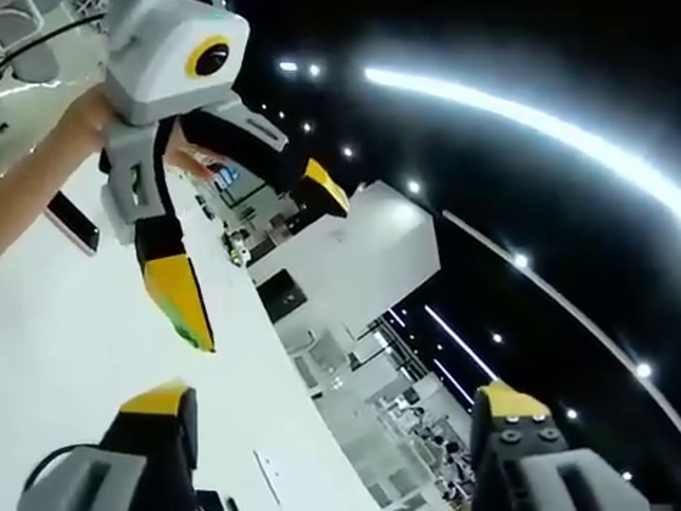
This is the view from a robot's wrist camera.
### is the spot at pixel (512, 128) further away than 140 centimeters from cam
yes

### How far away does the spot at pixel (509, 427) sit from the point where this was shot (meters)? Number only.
0.064

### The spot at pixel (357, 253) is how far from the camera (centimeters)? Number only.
338.2

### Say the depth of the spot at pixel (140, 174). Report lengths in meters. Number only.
0.127

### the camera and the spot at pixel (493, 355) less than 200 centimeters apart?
no

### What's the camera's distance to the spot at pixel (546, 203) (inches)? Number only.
88.8

